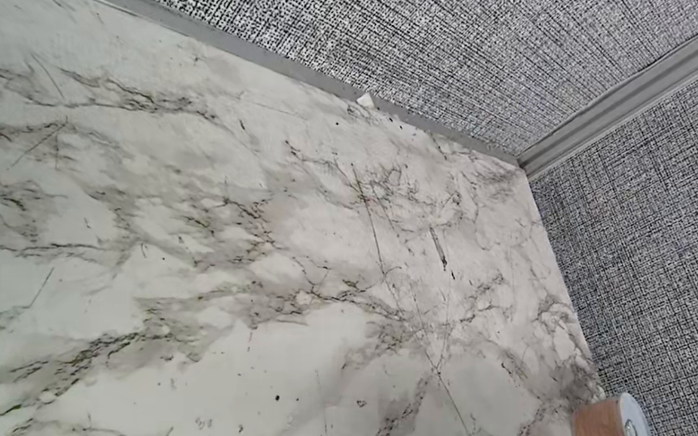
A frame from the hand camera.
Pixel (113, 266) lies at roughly 0.320 meters from the camera.
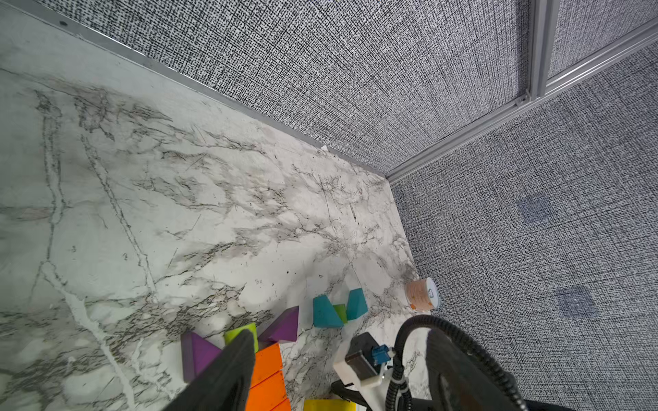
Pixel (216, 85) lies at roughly 0.377 meters from the camera.
